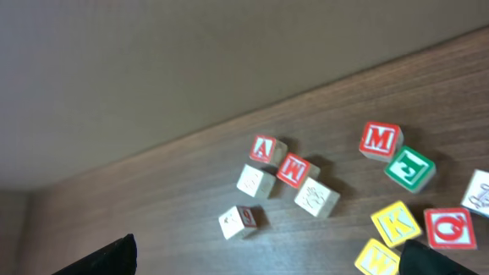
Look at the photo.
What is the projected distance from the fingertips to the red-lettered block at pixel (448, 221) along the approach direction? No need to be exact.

4 inches.

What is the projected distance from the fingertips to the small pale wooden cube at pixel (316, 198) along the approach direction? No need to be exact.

6 inches.

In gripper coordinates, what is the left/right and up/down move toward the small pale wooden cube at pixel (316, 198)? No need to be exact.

Right by 2 inches, down by 3 inches.

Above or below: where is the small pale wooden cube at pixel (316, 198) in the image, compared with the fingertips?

Above.

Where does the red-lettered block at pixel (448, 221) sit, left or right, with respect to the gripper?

Right.

